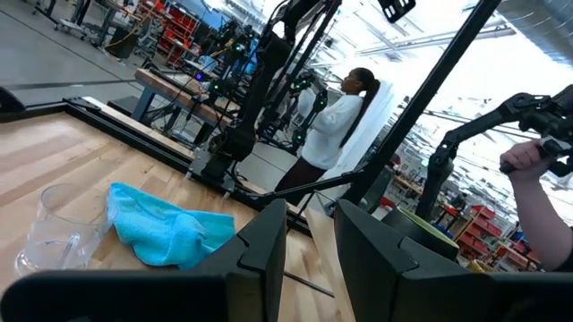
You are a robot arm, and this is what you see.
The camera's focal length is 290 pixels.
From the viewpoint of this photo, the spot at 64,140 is two feet away.
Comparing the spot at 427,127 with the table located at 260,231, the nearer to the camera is the table located at 260,231.
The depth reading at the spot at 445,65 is two feet.
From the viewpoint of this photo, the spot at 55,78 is ten feet away.
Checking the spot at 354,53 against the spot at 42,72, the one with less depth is the spot at 42,72.
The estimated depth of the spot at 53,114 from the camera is two feet.
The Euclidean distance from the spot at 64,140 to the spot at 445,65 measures three feet.
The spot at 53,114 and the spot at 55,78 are eleven feet apart.
